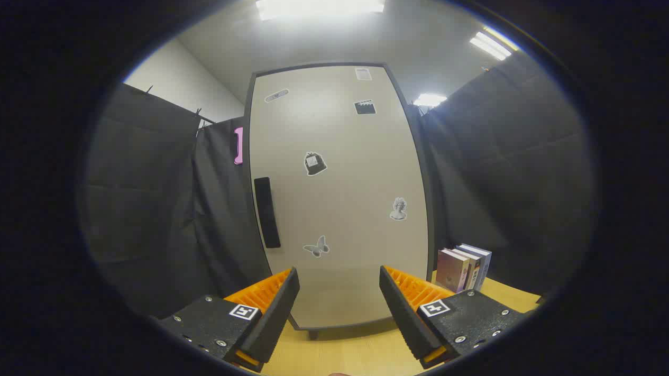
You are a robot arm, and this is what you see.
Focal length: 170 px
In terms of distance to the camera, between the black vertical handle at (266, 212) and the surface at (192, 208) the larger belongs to the surface at (192, 208).
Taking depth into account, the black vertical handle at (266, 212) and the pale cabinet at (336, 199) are fourteen centimetres apart.
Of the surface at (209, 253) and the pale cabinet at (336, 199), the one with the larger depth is the surface at (209, 253).
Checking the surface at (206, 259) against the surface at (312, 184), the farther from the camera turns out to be the surface at (206, 259).
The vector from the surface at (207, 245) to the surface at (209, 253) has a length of six centimetres.
